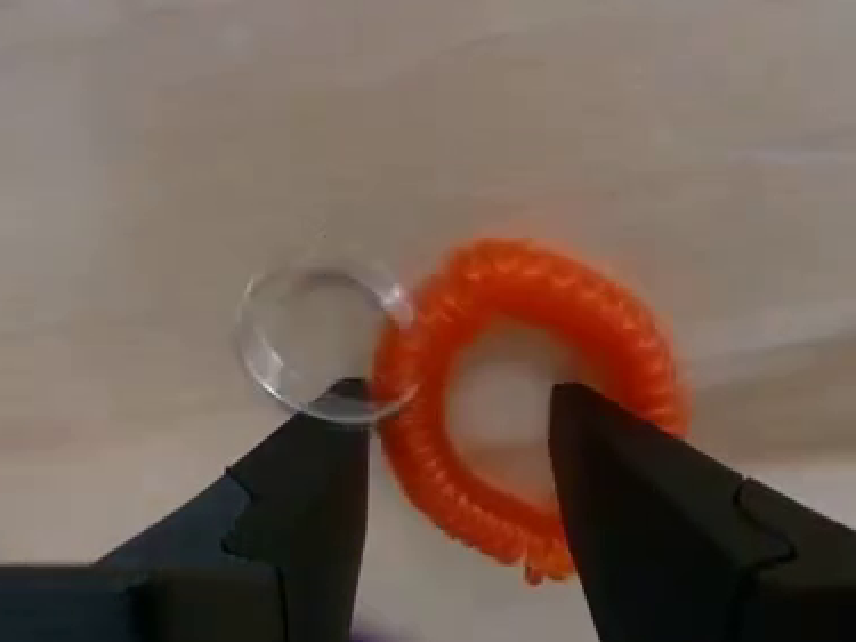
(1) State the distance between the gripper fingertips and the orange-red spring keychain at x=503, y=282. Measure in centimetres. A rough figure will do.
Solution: 2
